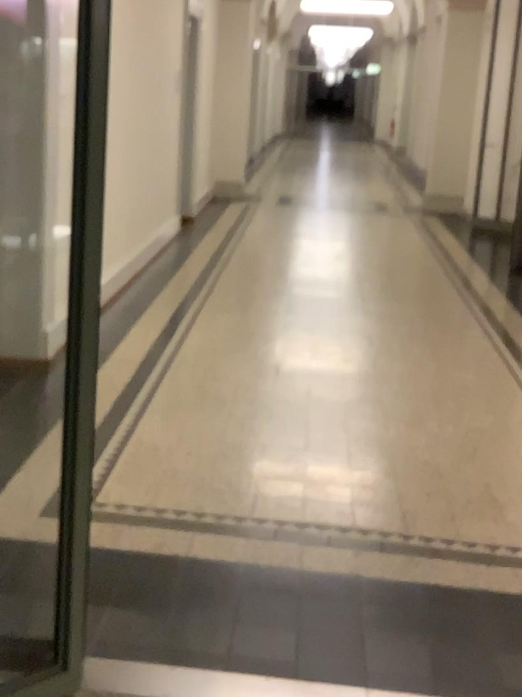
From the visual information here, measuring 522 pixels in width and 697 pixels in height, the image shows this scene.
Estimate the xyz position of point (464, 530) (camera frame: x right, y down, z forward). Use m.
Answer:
(0.78, 0.69, 4.08)

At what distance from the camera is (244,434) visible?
484cm

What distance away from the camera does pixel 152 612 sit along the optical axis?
3.32 meters

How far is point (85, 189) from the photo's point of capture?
102 inches

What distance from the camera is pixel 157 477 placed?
4348mm

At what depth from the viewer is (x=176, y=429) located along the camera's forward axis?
4848 millimetres

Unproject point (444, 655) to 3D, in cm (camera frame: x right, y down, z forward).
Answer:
(55, 91, 321)

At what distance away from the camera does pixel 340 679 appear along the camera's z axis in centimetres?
304

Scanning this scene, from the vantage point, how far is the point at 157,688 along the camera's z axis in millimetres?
2926

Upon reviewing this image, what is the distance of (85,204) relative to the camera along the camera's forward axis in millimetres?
2603

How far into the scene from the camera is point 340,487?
4396 millimetres
